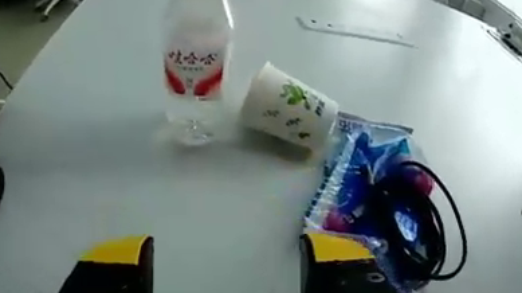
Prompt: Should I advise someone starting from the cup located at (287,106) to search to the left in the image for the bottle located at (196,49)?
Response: Yes

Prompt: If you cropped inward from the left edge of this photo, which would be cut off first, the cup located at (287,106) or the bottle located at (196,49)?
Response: The bottle

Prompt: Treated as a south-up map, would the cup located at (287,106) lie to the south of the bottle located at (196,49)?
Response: No

